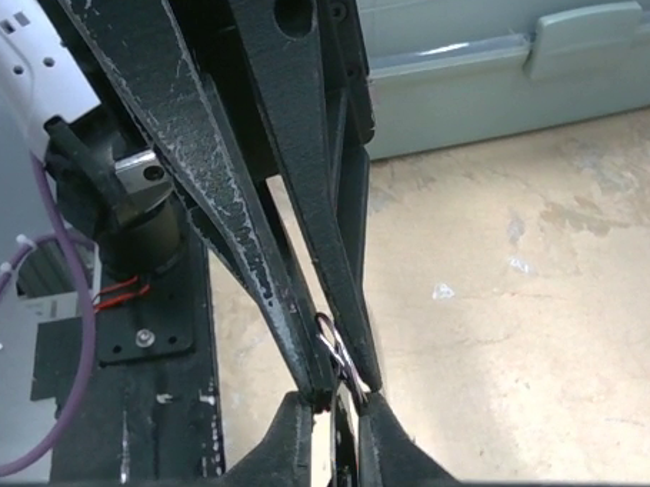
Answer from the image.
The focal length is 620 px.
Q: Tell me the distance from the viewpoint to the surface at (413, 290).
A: Its depth is about 48.8 cm.
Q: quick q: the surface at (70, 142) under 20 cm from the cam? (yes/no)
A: no
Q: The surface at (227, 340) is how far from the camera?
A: Its depth is about 46.7 cm.
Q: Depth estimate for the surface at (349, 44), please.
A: Depth: 16.2 cm.
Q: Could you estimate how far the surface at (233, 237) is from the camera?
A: 12.9 cm.
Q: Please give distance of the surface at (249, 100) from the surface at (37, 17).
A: Looks like 31.9 cm.
